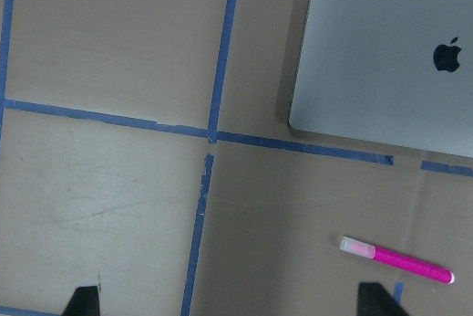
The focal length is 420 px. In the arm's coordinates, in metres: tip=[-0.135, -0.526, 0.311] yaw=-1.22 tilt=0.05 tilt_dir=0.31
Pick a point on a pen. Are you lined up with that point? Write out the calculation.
Pen: pixel (379, 254)
Where the gripper would land: (205, 173)
Offset right in the image ≈ 0.194 m
Offset up in the image ≈ -0.095 m
Image right, in the arm's axes = (cos(yaw), sin(yaw)) = (cos(-1.22), sin(-1.22)) = (0.344, -0.939)
Image up, in the arm's axes = (-sin(yaw), cos(yaw)) = (0.939, 0.344)
Move = offset right × image right + offset up × image up = 0.194 × (0.344, -0.939) + (-0.095) × (0.939, 0.344) = (-0.022, -0.215) m
Goal = tip + move = (-0.135, -0.526) + (-0.022, -0.215) = (-0.157, -0.741) m
Length of the move = √((-0.022)² + (-0.215)²) = 0.216 m
Lined up (within 0.02 m)? 0.216 ≥ 0.02, so no
